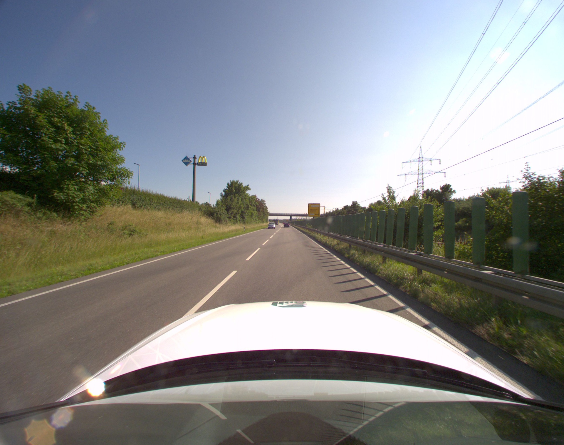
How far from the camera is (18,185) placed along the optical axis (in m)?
10.6

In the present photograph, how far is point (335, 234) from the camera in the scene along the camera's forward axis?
15.3m

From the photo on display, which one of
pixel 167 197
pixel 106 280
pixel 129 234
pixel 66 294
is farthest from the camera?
pixel 167 197

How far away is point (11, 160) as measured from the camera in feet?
34.6

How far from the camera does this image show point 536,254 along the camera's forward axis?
4295 millimetres

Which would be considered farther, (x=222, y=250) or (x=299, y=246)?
(x=299, y=246)

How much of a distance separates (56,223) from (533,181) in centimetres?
1735

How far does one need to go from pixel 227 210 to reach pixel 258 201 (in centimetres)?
3802

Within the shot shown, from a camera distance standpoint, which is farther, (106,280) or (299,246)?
(299,246)

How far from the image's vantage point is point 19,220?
883 centimetres

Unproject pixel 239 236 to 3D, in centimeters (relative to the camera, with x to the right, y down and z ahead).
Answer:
(-506, 166, 2291)

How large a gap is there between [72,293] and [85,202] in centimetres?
1018

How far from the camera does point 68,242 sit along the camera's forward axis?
9.32 metres

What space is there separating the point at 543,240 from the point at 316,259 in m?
5.98

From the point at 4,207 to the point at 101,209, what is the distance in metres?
6.22

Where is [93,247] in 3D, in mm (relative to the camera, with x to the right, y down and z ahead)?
(-8337, 1113, 9143)

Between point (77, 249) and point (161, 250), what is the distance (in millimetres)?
3104

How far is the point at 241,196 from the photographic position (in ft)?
158

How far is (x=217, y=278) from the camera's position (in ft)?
19.0

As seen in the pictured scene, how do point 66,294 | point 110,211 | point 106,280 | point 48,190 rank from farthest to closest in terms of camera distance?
point 110,211
point 48,190
point 106,280
point 66,294

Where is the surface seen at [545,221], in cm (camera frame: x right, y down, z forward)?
(540, 0, 440)

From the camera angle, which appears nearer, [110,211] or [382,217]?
[382,217]

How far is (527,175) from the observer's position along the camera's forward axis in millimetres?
4821
